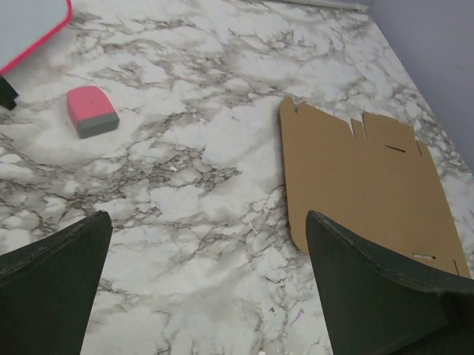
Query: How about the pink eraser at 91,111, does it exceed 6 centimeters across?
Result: nope
